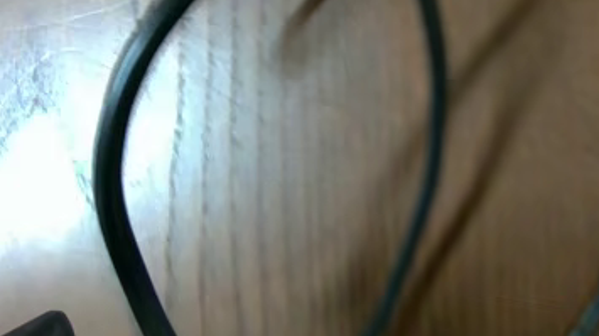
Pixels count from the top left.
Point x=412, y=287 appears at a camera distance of 162mm.
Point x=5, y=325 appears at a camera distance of 183mm.
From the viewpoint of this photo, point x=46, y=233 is 179mm away.
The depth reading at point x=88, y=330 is 178mm.
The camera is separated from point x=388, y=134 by 161mm.
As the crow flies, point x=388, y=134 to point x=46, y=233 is 112mm.
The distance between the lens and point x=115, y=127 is 174mm.
